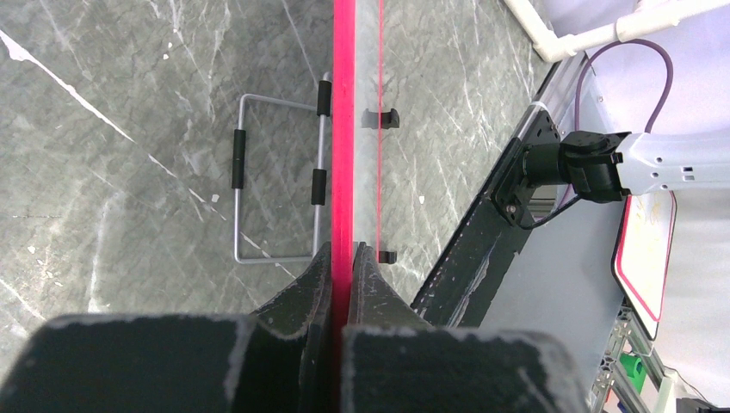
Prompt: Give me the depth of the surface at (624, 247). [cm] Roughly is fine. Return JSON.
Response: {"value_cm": 74}

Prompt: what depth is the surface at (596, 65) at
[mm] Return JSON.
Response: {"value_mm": 703}

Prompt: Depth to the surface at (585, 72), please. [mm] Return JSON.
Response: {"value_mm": 693}

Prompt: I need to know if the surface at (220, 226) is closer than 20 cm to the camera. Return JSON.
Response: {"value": false}

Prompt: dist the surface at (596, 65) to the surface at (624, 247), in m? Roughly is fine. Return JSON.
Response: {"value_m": 0.36}

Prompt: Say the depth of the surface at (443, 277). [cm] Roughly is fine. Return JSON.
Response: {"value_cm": 48}

